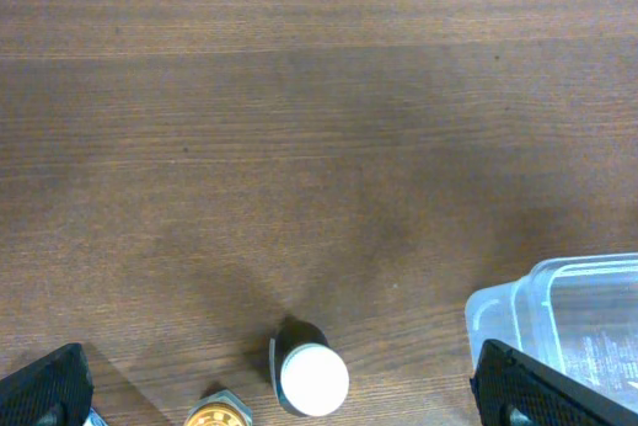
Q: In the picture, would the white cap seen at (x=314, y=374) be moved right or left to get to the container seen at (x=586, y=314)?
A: Right.
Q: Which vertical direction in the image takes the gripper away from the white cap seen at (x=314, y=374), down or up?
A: Up.
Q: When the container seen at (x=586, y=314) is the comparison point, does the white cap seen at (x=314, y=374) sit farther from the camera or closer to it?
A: Closer.
